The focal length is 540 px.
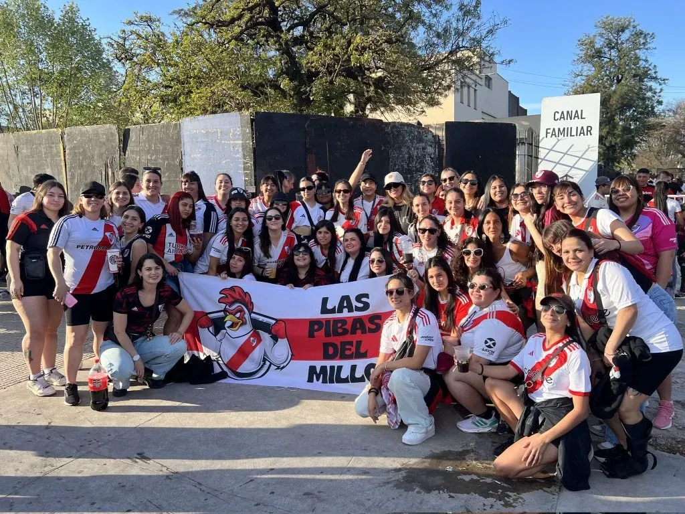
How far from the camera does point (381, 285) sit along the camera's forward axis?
503cm

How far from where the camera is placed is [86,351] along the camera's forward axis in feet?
19.8

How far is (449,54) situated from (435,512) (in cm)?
1749

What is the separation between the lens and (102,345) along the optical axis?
4844mm

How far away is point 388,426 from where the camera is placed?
412cm

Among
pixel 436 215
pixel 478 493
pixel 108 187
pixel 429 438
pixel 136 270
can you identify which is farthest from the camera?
pixel 108 187

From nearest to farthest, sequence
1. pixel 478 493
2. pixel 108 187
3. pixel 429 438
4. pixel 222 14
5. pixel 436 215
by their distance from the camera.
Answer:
pixel 478 493 < pixel 429 438 < pixel 436 215 < pixel 108 187 < pixel 222 14

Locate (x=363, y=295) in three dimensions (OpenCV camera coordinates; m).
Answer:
(0.20, 0.37, 5.09)

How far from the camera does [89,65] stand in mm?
22031

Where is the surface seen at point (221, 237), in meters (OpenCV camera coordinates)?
(-1.26, -0.21, 5.57)

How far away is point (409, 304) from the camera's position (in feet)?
13.7

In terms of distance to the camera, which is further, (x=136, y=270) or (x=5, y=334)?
(x=5, y=334)

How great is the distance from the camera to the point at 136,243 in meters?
5.11

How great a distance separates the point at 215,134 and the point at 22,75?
51.6 feet

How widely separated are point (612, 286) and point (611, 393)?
2.23 feet

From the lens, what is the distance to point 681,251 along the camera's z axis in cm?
932

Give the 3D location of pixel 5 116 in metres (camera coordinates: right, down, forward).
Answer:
(-14.36, -5.99, 22.80)

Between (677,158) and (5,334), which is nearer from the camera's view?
(5,334)

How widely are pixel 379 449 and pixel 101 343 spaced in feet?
9.06

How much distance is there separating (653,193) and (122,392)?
708 centimetres

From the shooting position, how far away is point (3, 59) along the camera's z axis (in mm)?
20750

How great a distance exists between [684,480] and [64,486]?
3833mm

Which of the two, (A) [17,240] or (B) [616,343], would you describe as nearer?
(B) [616,343]
